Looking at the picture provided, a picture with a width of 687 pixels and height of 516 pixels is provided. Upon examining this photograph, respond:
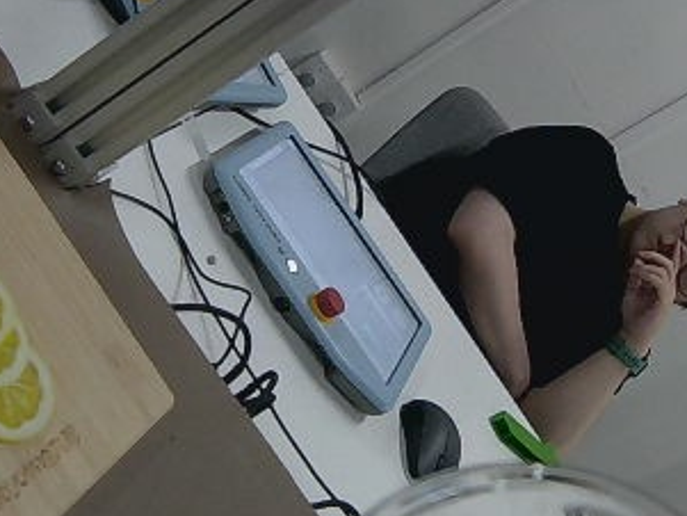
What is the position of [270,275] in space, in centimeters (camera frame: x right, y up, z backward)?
(-6.8, -1.6, -100.9)

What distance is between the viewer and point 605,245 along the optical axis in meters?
1.60

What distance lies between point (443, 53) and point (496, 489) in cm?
230.0

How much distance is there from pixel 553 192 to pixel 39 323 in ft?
3.64

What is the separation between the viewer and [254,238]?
998 millimetres

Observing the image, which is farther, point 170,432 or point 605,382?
point 605,382

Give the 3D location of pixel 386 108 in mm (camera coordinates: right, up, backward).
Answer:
(107, 369, -2586)

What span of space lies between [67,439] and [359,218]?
0.72 m

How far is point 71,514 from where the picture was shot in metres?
0.55

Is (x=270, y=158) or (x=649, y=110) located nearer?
(x=270, y=158)

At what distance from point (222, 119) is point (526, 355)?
2.124 ft

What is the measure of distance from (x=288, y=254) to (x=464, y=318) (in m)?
0.56

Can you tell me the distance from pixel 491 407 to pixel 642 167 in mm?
1322

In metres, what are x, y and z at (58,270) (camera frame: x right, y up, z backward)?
(-0.156, -0.006, -0.596)

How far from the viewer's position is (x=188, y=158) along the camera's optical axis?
3.355ft

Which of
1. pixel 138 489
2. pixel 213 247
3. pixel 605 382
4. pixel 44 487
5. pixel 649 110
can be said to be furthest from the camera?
pixel 649 110

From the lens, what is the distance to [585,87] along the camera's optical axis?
8.036 feet

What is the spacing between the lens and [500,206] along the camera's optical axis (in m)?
1.52

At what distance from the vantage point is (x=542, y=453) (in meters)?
1.36

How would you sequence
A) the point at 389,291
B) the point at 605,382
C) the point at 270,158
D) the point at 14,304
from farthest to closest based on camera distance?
1. the point at 605,382
2. the point at 389,291
3. the point at 270,158
4. the point at 14,304

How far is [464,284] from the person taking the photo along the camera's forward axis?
1.51 meters

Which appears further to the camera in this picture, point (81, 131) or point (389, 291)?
point (389, 291)

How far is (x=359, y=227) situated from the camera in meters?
1.19
